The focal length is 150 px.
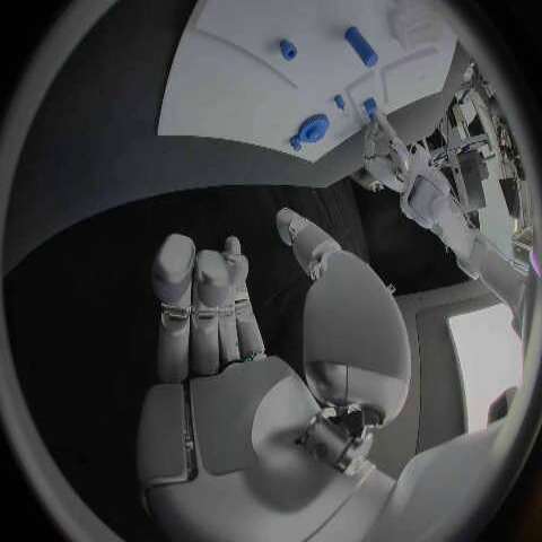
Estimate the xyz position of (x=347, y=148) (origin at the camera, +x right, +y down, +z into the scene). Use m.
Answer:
(0.254, -0.310, 0.382)

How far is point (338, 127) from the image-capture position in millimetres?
251

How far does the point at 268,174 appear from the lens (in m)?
0.392

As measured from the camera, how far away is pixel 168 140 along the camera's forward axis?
0.144 m

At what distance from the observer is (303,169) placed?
17.83 inches

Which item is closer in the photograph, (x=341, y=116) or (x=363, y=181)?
(x=341, y=116)

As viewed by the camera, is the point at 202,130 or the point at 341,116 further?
the point at 341,116

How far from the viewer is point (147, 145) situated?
0.128 metres

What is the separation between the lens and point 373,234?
2.146 metres

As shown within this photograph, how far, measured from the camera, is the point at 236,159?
26.4 centimetres

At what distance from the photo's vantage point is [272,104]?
0.527 ft

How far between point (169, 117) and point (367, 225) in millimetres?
2749

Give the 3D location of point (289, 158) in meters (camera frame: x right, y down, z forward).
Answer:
(0.058, -0.230, 0.347)

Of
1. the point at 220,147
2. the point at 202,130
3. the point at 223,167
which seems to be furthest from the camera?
the point at 223,167

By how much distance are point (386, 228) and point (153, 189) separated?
287.1 centimetres

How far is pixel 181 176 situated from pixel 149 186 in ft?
0.190

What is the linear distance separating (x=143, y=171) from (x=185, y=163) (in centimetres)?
6.7

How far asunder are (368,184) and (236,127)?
2.054m

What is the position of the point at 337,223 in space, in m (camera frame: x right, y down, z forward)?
(0.830, -0.454, 1.654)

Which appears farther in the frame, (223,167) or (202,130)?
(223,167)

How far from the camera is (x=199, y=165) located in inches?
8.84

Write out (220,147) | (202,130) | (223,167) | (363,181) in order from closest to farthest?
(202,130), (220,147), (223,167), (363,181)

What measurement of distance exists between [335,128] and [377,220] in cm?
249.4
